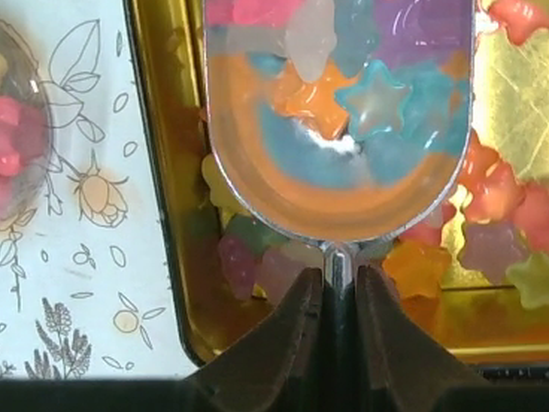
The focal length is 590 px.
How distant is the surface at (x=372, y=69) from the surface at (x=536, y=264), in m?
Approximately 0.096m
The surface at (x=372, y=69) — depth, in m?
Approximately 0.123m
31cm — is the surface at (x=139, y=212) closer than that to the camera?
Yes
